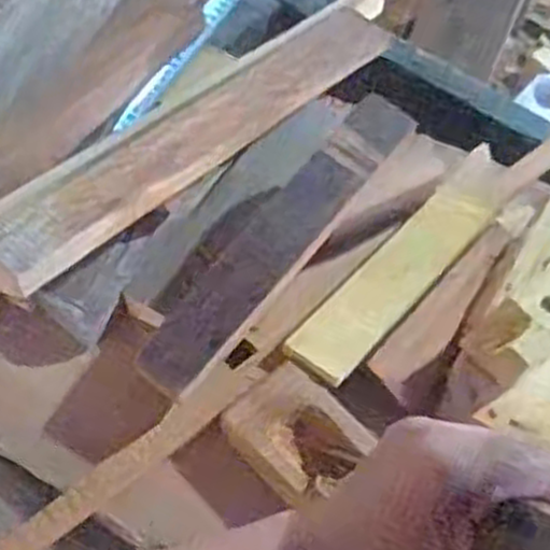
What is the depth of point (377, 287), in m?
0.56
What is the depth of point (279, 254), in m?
0.52
